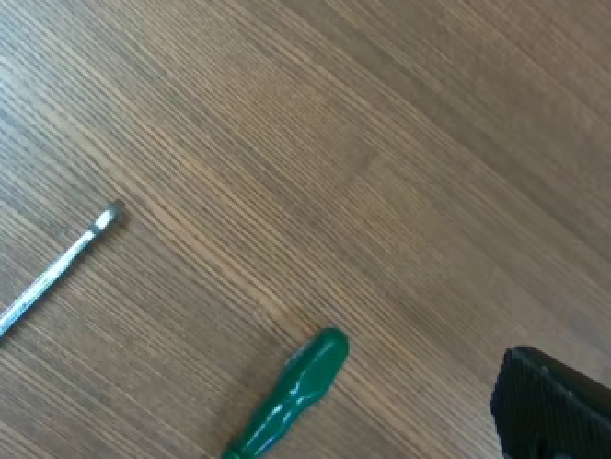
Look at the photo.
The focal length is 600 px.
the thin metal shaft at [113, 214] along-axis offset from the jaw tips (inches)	6.0
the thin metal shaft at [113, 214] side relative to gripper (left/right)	left
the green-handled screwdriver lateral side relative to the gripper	right
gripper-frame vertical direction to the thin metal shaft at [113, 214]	down
